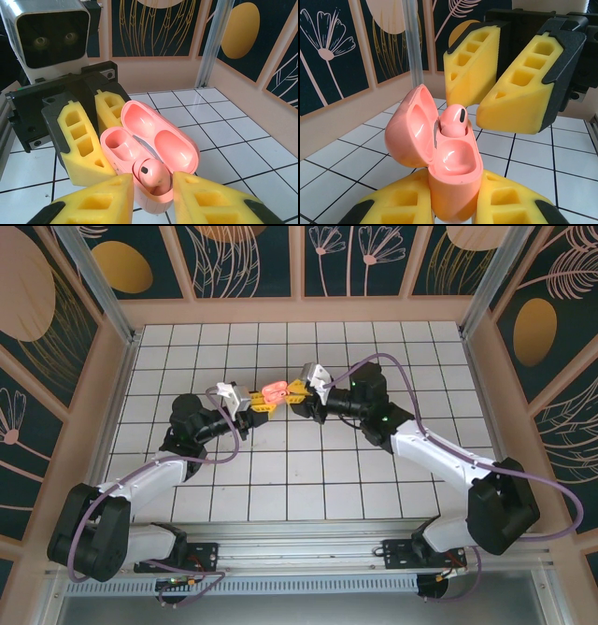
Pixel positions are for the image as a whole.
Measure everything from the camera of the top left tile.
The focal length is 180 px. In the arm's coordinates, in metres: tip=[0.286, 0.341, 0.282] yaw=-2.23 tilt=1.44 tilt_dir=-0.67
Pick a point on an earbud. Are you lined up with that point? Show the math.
Earbud: at (151, 173)
Going straight down, the gripper lands at: (152, 182)
Offset right in the picture ≈ -0.002 m
Offset up in the picture ≈ 0.002 m
Picture right, in the arm's axes = (cos(yaw), sin(yaw)) = (cos(-2.23), sin(-2.23)) = (-0.612, -0.790)
Picture up, in the arm's axes = (-sin(yaw), cos(yaw)) = (0.790, -0.612)
Move = offset right * picture right + offset up * picture up = -0.002 * (-0.612, -0.790) + 0.002 * (0.790, -0.612) = (0.003, 0.000) m
Goal = tip + move = (0.286, 0.341) + (0.003, 0.000) = (0.289, 0.341) m
Distance to move = sqrt(0.003^2 + 0.000^2) = 0.003 m
Lined up (within 0.02 m)? 0.003 < 0.02, so yes
